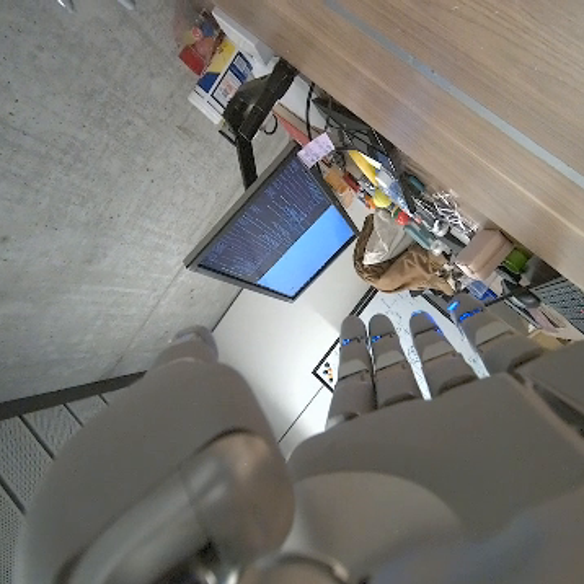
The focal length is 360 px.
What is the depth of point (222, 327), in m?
2.702
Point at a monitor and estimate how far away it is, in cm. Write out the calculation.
Pixel: (278, 238)
Endpoints: (231, 283), (328, 186)
Size in the image = √((328 − 231)² + (283 − 186)²) = 137 px
Physical size ≈ 37.1 cm
Distance = focal length × physical size ÷ size in the image = 360 × 37.1 ÷ 137 = 97.5 cm
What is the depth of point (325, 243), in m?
1.269
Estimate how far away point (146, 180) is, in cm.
139.2
